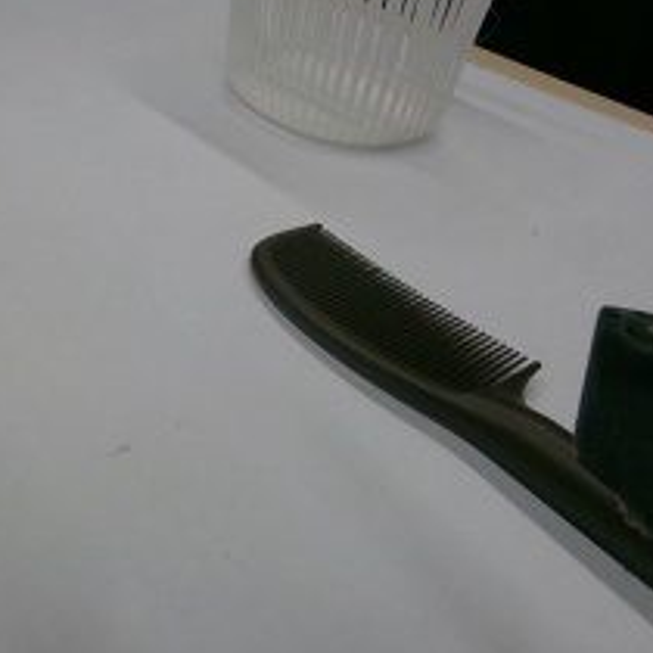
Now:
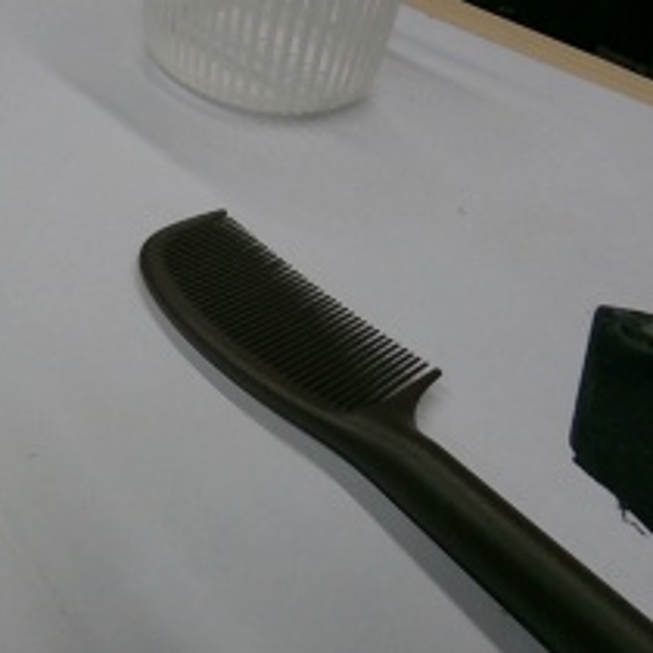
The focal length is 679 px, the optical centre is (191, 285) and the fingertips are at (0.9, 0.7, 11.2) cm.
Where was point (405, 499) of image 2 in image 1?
[525, 468]
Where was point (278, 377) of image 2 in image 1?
[396, 362]
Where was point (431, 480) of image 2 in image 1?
[551, 450]
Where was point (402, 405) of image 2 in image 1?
[511, 389]
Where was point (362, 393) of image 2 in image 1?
[473, 379]
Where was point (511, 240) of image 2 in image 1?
[582, 257]
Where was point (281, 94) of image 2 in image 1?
[357, 128]
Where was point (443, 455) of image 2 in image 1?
[559, 429]
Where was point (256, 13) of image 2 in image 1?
[328, 58]
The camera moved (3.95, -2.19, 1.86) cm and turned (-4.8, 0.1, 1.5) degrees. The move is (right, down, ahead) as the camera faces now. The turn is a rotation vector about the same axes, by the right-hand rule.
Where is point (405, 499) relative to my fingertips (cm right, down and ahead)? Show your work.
Match in image 1: (525, 468)
Lens distortion: small
Without the rotation = (525, 468) rotated by (4.8, -0.1, -1.5) degrees = (521, 400)
Disparity in x = 521 − 405 = 116 px
Pixels from centre = 521 − 191 = 330 px
Depth = (focal length × move right − pixels from centre × move ahead) / disparity = (679 × 3.95 − 330 × 1.86) / 116 = (2682.05 − 613.8) / 116 = 2068.25 / 116 = 17.8 cm
Right of the camera = (x − centre x) × depth / focal length = (405 − 191) × 17.8 / 679 = 5.6 cm
Down from the camera = (y − centre y) × depth / focal length = (499 − 285) × 17.8 / 679 = 5.6 cm
Offset = (right, down, depth) − fingertips = (5.6, 5.6, 17.8) − (0.9, 0.7, 11.2) = (4.7, 4.9, 6.6) cm
Between the fingers? no
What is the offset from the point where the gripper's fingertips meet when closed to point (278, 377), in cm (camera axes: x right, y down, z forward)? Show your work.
Match in image 1: (396, 362)
Lens distortion: small
Without the rotation = (396, 362) rotated by (4.8, -0.1, -1.5) degrees = (395, 299)
Disparity in x = 395 − 278 = 117 px
Pixels from centre = 395 − 191 = 204 px
Depth = (focal length × move right − pixels from centre × move ahead) / disparity = (679 × 3.95 − 204 × 1.86) / 117 = (2682.05 − 379.44) / 117 = 2302.61 / 117 = 19.7 cm
Right of the camera = (x − centre x) × depth / focal length = (278 − 191) × 19.7 / 679 = 2.5 cm
Down from the camera = (y − centre y) × depth / focal length = (377 − 285) × 19.7 / 679 = 2.7 cm
Offset = (right, down, depth) − fingertips = (2.5, 2.7, 19.7) − (0.9, 0.7, 11.2) = (1.6, 2.0, 8.5) cm
Between the fingers? no
